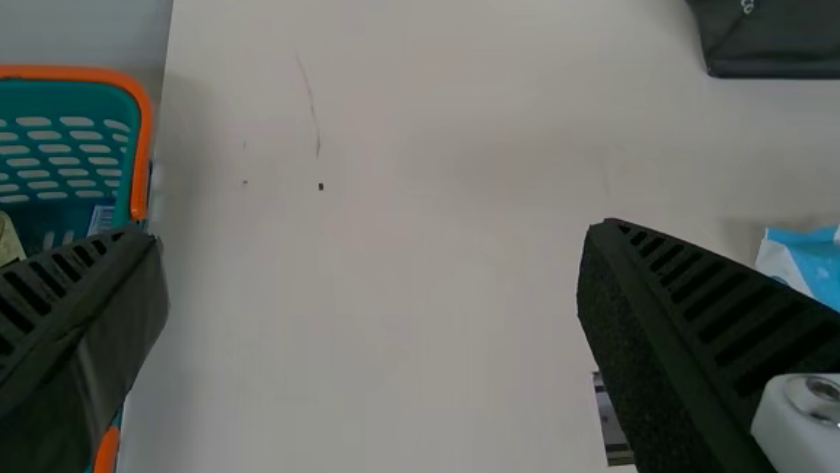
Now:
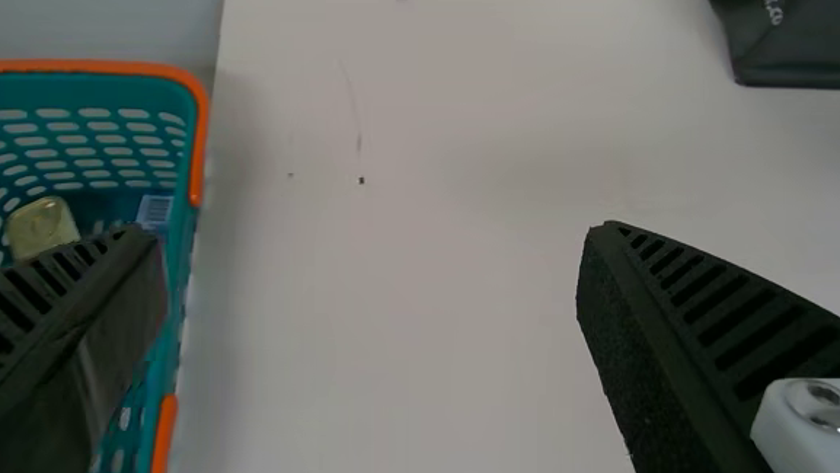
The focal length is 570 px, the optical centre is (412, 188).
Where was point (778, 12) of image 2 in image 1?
[749, 0]
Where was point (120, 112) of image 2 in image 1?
[61, 120]
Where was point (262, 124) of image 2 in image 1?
[215, 129]
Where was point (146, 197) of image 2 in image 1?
[98, 207]
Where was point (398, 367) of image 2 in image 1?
[361, 384]
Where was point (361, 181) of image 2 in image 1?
[321, 187]
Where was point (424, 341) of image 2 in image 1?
[388, 355]
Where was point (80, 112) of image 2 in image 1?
[18, 121]
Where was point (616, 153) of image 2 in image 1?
[587, 150]
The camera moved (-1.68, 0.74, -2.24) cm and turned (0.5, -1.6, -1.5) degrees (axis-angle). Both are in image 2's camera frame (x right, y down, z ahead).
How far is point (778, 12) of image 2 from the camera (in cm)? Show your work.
In image 1: (749, 0)
Lens distortion: small
Without the rotation = (749, 0) rotated by (-0.5, 1.6, 1.5) degrees = (775, 12)
Shift in x = 775 − 778 = -3 px, too small to triangulate
Depth ≈ 49.2 cm
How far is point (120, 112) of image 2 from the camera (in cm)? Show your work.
In image 1: (61, 120)
Lens distortion: small
Without the rotation = (61, 120) rotated by (-0.5, 1.6, 1.5) degrees = (85, 117)
Shift in x = 85 − 120 = -35 px
Pixels from centre = 85 − 412 = -327 px
Depth = (focal length × move right − pixels from centre × move ahead) / shift = (570 × (-1.68) − (-327) × (-2.24)) / (-35) = (-957.6 − 732.48) / (-35) = -1690.08 / (-35) = 48.3 cm
